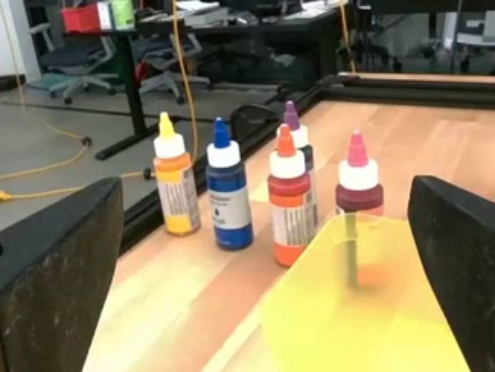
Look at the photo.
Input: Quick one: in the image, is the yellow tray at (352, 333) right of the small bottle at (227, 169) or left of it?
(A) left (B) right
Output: B
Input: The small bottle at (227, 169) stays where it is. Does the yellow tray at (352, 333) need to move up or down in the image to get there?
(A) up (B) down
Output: A
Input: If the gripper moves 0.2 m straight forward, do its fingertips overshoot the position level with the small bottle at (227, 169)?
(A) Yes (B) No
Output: B
